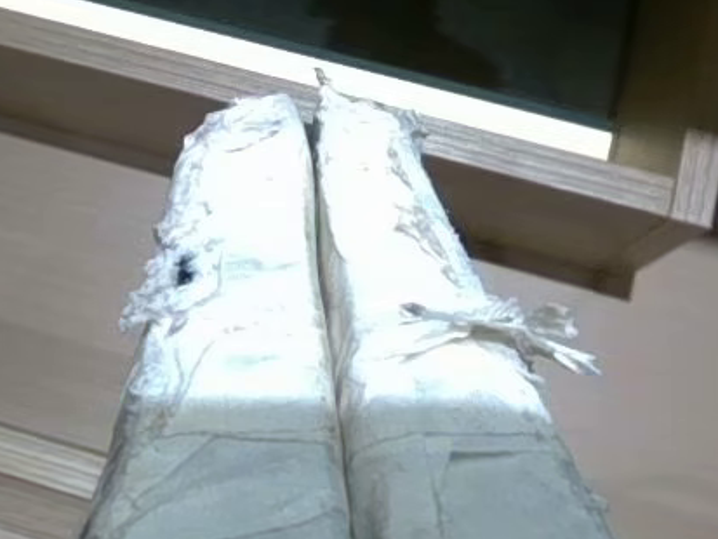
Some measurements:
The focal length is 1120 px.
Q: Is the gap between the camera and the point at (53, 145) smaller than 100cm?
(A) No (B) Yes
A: (B) Yes
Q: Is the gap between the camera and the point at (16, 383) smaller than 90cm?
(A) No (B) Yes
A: (B) Yes
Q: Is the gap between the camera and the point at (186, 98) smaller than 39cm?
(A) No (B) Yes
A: (A) No
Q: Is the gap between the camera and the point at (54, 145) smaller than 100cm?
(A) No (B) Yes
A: (B) Yes
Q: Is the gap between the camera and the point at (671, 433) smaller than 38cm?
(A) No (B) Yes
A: (A) No
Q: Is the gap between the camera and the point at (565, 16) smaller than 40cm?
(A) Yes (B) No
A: (B) No
